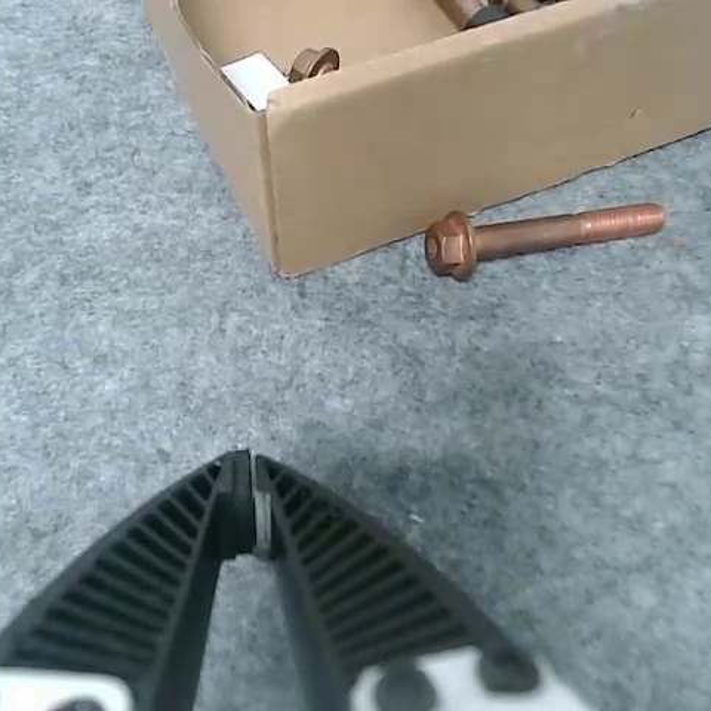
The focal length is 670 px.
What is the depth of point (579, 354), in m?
0.193
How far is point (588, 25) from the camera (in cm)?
16.4
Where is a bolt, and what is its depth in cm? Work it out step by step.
Pixel: (542, 236)
Edges: (425, 248), (623, 238)
Size in pixels = sqrt((623 - 425)**2 + (248 - 238)**2) = 198 px
Physical size ~ 6.3 cm
Depth = focal length * physical size / size in pixels = 670 * 6.3 / 198 = 21.3 cm
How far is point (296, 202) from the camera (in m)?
0.178
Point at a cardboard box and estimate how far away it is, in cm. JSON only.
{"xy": [488, 120], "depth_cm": 18.0}
